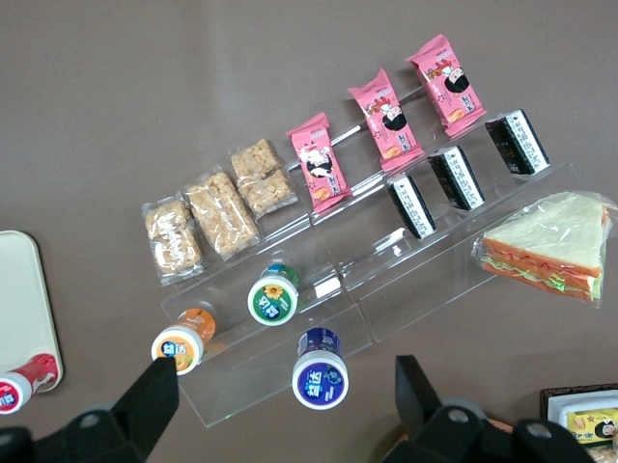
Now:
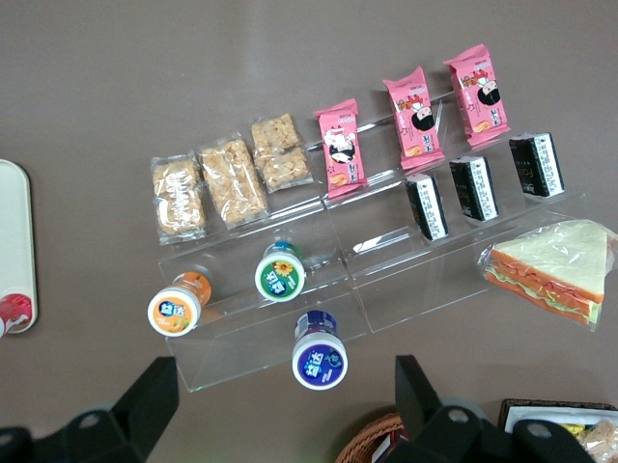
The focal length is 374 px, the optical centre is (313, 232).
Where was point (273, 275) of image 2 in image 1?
[265, 300]
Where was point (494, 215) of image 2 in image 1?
[481, 202]
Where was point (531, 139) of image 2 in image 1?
[503, 119]
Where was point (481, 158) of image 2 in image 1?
[455, 148]
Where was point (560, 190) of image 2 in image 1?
[545, 165]
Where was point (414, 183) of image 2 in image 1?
[392, 185]
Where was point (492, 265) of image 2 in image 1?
[487, 254]
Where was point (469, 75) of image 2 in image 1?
[433, 67]
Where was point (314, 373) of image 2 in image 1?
[315, 393]
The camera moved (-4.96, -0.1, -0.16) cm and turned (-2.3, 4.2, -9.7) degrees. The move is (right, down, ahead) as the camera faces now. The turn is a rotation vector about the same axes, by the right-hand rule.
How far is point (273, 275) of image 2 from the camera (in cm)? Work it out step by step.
Same point in image 1: (265, 300)
Lens distortion: small
Corrected for the turn = (265, 300) rotated by (2.3, -4.2, 9.7) degrees = (228, 274)
Disparity in x = 228 - 273 = -45 px
Pixels from centre = 228 - 313 = -85 px
Depth = (focal length * move right - pixels from centre * move ahead) / disparity = (374 * (-4.96) - (-85) * (-0.16)) / (-45) = (-1855.04 - 13.6) / (-45) = -1868.64 / (-45) = 41.5 cm
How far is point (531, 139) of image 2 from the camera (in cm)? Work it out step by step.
Same point in image 1: (503, 119)
Lens distortion: small
Corrected for the turn = (503, 119) rotated by (2.3, -4.2, 9.7) degrees = (489, 138)
Disparity in x = 489 - 531 = -42 px
Pixels from centre = 489 - 313 = 176 px
Depth = (focal length * move right - pixels from centre * move ahead) / disparity = (374 * (-4.96) - 176 * (-0.16)) / (-42) = (-1855.04 - (-28.16)) / (-42) = -1826.88 / (-42) = 43.5 cm
